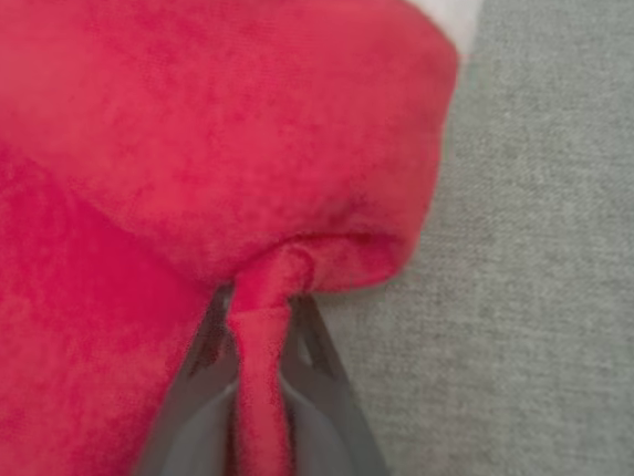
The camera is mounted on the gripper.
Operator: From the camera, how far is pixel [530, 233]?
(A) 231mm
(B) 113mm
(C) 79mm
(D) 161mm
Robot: B
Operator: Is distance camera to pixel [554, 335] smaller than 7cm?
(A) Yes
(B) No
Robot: B
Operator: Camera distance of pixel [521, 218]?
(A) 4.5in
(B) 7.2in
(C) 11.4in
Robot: A
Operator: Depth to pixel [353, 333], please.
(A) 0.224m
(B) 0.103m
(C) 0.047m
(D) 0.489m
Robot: B
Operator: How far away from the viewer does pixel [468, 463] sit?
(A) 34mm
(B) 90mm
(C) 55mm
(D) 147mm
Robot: B
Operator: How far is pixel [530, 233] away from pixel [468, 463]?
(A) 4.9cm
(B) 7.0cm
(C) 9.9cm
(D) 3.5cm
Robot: A
